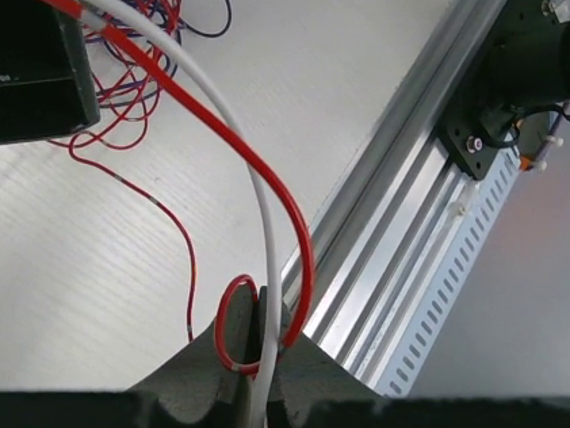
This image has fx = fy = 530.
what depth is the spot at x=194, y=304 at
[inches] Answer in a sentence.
The spot at x=194, y=304 is at a depth of 12.0 inches.
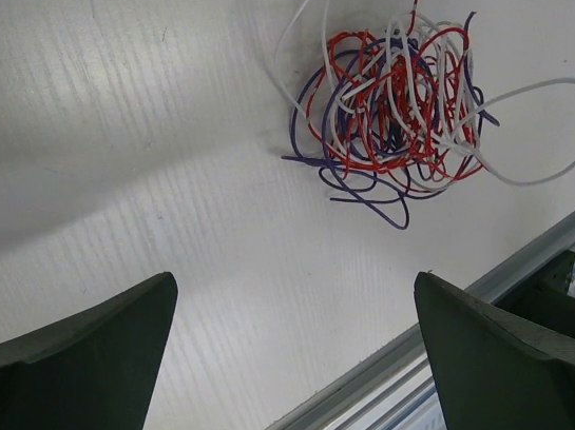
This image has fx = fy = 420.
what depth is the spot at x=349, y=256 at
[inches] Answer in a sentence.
The spot at x=349, y=256 is at a depth of 11.1 inches.
